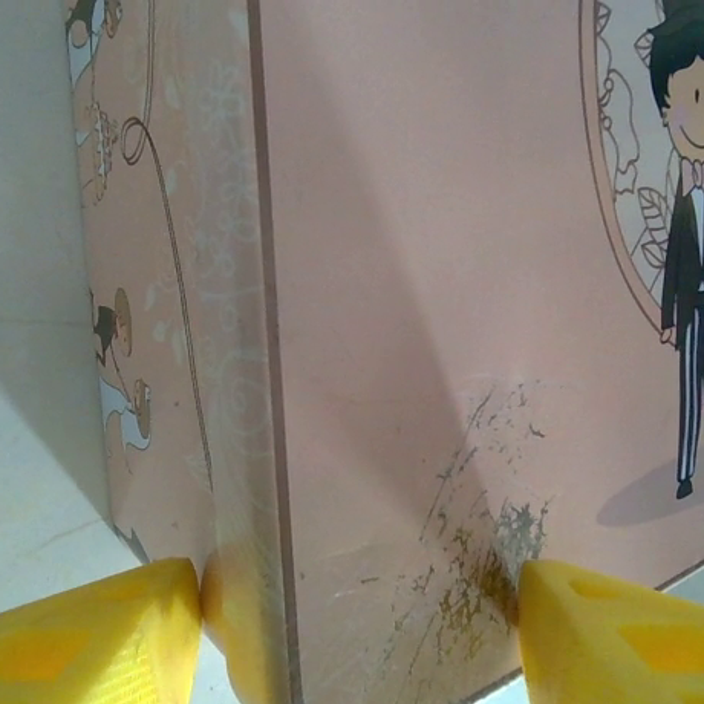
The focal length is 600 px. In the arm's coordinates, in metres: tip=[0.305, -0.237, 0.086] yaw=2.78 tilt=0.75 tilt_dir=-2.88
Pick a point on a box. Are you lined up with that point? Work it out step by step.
Box: at (426, 335)
Going straight down, the gripper lands at: (356, 590)
Offset right in the picture: about 0.000 m
Offset up in the picture: about 0.040 m
Picture right, in the arm's axes = (cos(yaw), sin(yaw)) = (cos(2.78), sin(2.78)) = (-0.935, 0.354)
Picture up, in the arm's axes = (-sin(yaw), cos(yaw)) = (-0.354, -0.935)
Move = offset right * picture right + offset up * picture up = 0.000 * (-0.935, 0.354) + 0.040 * (-0.354, -0.935) = (-0.014, -0.037) m
Goal = tip + move = (0.305, -0.237) + (-0.014, -0.037) = (0.291, -0.274) m
Length of the move = sqrt((-0.014)^2 + (-0.037)^2) = 0.040 m
Lined up (within 0.02 m)? 0.040 >= 0.02, so no
